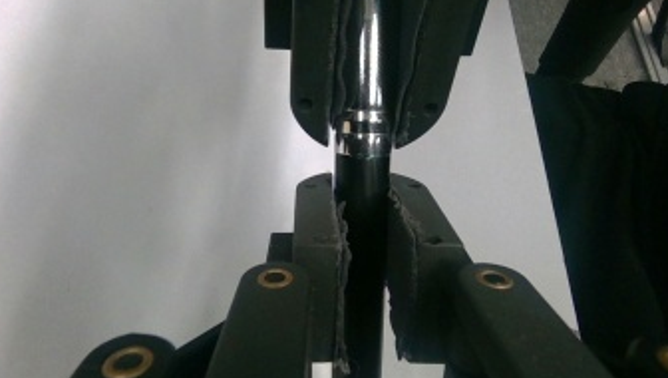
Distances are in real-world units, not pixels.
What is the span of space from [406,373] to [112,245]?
108 mm

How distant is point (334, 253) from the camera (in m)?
0.074

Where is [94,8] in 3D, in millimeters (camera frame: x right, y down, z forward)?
(-100, -75, 174)

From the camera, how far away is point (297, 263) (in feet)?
0.245

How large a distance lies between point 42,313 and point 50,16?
11.8cm

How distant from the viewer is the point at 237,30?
0.579 ft

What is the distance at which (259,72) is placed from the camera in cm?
17.1

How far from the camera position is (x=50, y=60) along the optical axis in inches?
6.52

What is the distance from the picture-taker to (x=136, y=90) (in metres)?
0.165

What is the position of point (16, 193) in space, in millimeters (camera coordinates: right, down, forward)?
(-113, 2, 149)

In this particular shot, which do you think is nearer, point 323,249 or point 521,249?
point 323,249

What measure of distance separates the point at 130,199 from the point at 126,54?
2.41 inches

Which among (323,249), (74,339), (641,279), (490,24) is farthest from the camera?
(641,279)

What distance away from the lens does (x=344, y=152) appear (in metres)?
0.087

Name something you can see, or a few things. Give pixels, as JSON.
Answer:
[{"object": "silver ring", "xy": [362, 132]}]

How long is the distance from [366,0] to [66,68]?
14.4 centimetres

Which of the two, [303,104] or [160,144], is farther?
[160,144]

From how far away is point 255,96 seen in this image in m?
0.168
